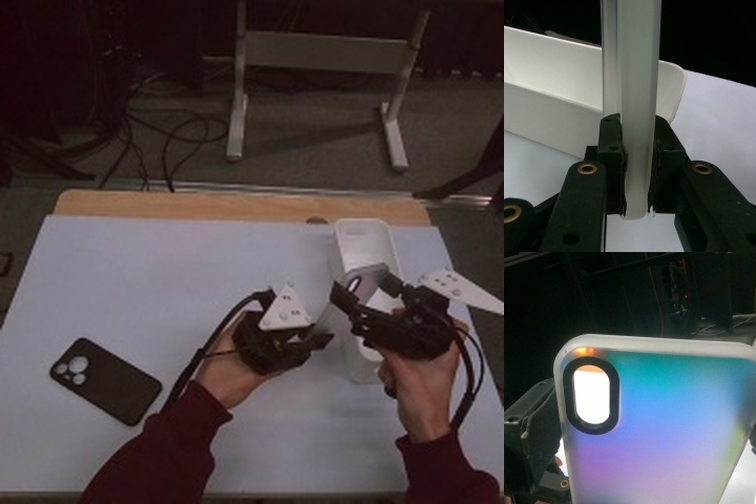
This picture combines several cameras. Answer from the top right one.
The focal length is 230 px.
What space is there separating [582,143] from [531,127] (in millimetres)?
64

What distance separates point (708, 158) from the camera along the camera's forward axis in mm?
287

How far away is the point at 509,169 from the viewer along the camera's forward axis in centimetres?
24.8

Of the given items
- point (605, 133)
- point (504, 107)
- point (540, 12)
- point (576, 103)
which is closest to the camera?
point (605, 133)

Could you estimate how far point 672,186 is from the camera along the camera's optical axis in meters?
0.080

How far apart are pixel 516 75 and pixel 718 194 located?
1.111 feet

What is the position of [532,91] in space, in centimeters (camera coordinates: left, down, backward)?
(8.9, -3.1, -20.1)

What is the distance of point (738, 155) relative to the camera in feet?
0.962

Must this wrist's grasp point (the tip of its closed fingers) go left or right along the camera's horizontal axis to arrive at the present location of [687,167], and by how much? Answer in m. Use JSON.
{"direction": "right", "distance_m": 0.019}

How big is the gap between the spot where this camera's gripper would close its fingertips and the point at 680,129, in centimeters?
21.2

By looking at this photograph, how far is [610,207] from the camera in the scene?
8.0 centimetres

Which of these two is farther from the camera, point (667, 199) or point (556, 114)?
point (556, 114)

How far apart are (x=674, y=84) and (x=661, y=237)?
15.3cm

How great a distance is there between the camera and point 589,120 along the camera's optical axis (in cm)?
20.2

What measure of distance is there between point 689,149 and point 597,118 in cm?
14.5

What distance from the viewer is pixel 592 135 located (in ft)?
0.714

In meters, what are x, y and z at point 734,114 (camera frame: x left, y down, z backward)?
(-0.150, -0.016, -0.344)

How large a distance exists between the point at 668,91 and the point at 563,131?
0.121m

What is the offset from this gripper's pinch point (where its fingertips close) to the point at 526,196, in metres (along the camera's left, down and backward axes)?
(0.108, 0.067, -0.115)

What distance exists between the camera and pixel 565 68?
0.287 m

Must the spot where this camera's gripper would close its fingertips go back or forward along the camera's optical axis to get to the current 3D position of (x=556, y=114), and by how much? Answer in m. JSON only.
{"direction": "forward", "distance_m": 0.100}

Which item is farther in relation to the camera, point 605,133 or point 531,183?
point 531,183

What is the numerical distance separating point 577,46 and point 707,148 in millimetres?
202

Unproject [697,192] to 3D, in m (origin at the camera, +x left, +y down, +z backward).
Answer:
(-0.018, 0.018, -0.064)

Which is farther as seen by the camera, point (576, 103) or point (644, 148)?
point (576, 103)

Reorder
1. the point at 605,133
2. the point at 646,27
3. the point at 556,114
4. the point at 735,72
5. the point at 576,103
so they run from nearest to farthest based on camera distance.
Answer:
the point at 646,27, the point at 605,133, the point at 576,103, the point at 556,114, the point at 735,72

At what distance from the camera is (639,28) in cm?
6.1
